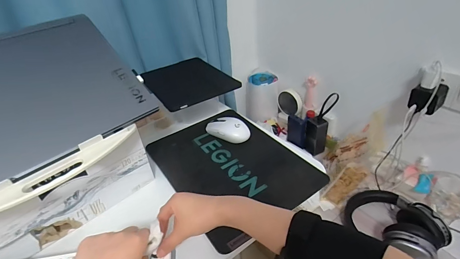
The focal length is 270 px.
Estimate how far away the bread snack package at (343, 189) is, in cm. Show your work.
Endpoints: (363, 165), (321, 209)
Real span ≈ 16.0 cm
Span in pixels = √((363 − 321)² + (209 − 165)²) = 61 px
Depth = focal length × real span ÷ span in pixels = 270 × 16.0 ÷ 61 = 70.8 cm
